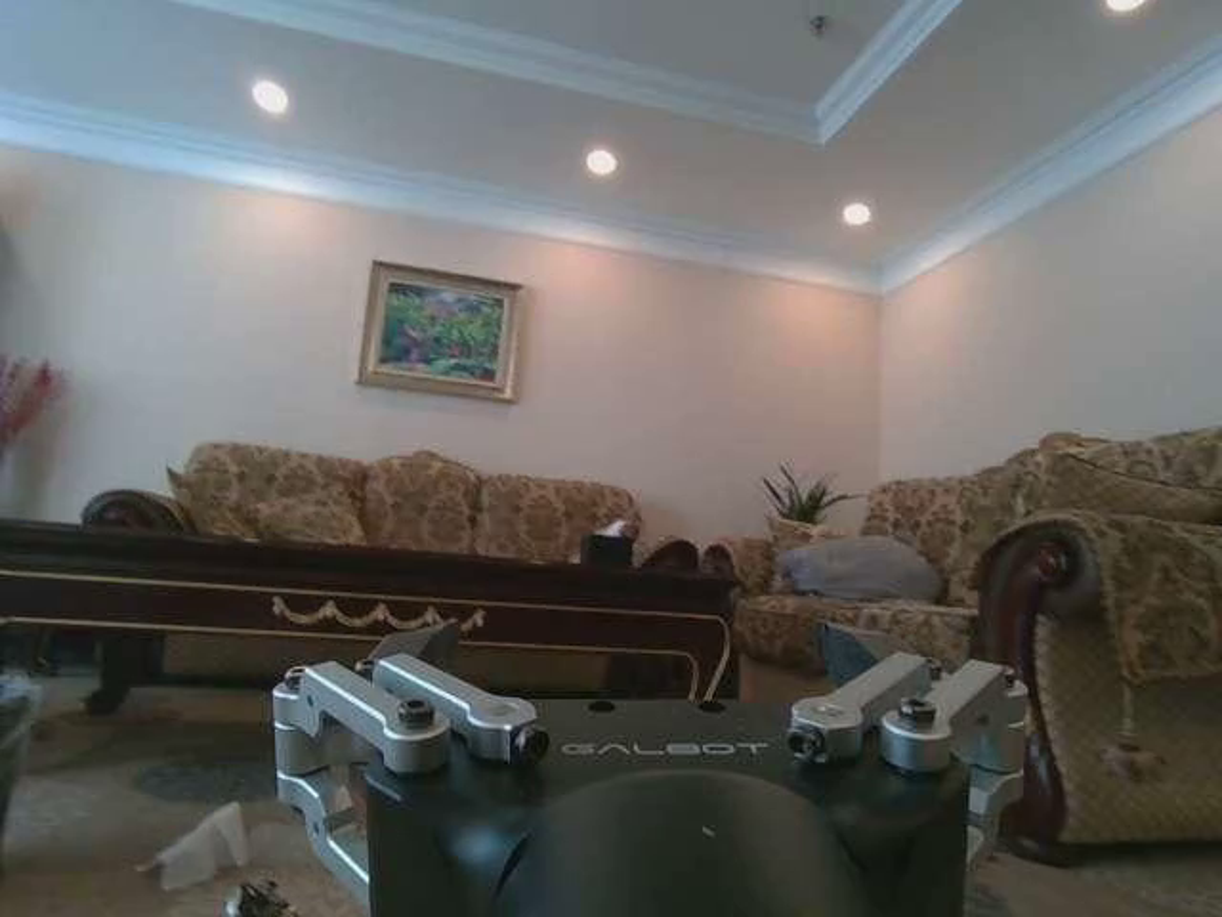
The white tissue and the black tissue box: which of them is farther from the lens?
Answer:
black tissue box
More than 0.042 m wide: is that true of the white tissue? True or false?
Answer:
True
If I'm looking through this camera, how far away is the table, in m?
Answer:
1.70
